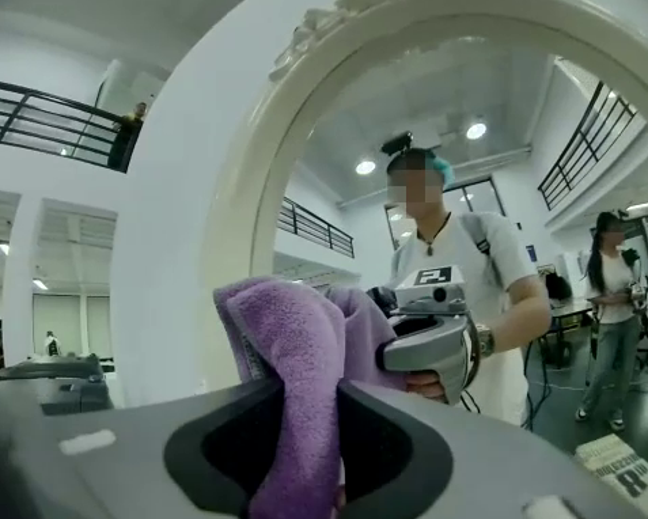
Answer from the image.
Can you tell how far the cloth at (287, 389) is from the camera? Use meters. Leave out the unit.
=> 0.089
